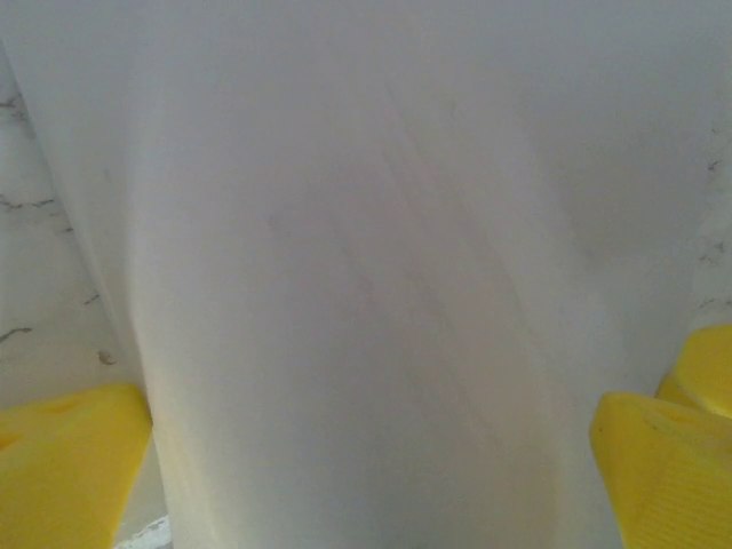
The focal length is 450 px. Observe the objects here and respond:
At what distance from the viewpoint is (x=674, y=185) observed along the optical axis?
0.496 ft

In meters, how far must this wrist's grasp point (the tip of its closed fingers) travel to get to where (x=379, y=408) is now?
0.02

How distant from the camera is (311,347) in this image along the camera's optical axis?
10.4 centimetres

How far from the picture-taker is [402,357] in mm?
114

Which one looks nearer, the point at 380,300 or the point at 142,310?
the point at 142,310

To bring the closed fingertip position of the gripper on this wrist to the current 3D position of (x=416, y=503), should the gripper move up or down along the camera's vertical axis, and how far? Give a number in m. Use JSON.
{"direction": "down", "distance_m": 0.033}

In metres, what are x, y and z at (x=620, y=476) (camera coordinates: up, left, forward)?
(-0.039, -0.049, 0.085)

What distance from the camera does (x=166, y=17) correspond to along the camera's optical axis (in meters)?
0.09

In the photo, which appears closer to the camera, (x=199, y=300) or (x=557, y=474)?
(x=199, y=300)

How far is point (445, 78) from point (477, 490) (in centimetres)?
11.4

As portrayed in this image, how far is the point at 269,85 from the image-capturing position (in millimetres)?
95

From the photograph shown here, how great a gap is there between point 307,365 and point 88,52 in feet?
0.25

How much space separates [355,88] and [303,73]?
0.01 metres

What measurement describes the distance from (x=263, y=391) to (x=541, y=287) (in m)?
0.08

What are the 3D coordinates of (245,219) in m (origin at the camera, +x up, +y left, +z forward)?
(0.011, 0.025, 0.095)

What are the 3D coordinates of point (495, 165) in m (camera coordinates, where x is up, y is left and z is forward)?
(0.029, -0.036, 0.121)

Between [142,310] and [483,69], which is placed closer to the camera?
[142,310]

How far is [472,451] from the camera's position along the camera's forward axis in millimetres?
127

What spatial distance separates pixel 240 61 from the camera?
0.304 ft

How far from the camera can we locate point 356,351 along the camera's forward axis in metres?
0.11

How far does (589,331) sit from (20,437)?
0.14 metres

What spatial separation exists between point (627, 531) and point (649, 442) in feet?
0.07

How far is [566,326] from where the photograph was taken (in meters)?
0.14

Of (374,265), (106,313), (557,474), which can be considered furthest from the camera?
(557,474)

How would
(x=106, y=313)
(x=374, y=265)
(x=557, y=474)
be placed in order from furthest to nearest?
(x=557, y=474) → (x=374, y=265) → (x=106, y=313)

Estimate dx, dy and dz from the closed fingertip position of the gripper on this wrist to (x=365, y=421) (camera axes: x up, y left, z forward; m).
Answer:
(-0.007, 0.001, 0.016)

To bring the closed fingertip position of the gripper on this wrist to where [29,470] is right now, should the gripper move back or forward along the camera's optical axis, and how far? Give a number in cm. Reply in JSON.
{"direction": "back", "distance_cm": 3.1}
